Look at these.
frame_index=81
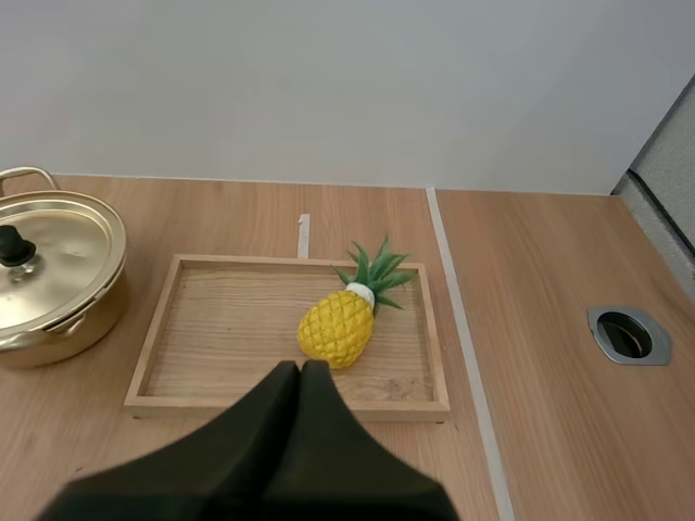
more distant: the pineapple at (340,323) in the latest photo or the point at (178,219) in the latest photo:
The point at (178,219) in the latest photo
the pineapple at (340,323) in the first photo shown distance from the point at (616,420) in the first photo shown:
10.3 inches
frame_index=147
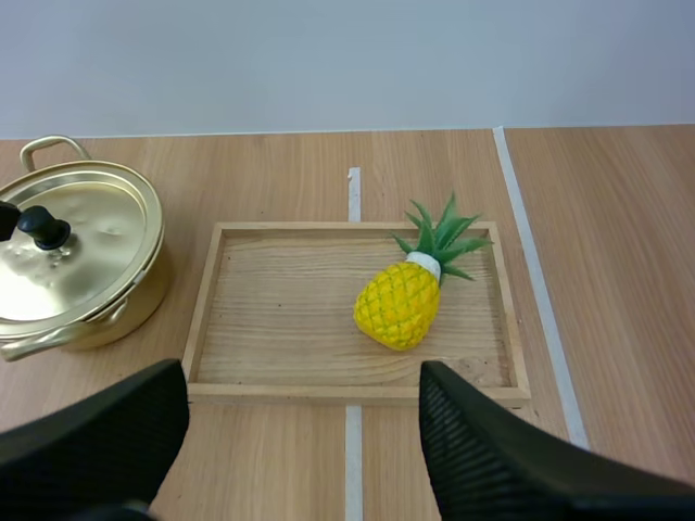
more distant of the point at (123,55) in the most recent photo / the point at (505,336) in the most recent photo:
The point at (123,55) in the most recent photo
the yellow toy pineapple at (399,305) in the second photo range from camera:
11.7 inches
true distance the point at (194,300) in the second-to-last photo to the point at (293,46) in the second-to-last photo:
10.6 inches
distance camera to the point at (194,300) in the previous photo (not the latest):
16.3 inches
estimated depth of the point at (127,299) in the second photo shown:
12.6 inches
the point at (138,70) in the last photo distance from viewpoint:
16.6 inches
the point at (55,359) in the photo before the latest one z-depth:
14.2 inches
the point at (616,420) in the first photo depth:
14.6 inches
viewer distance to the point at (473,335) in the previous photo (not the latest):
16.5 inches
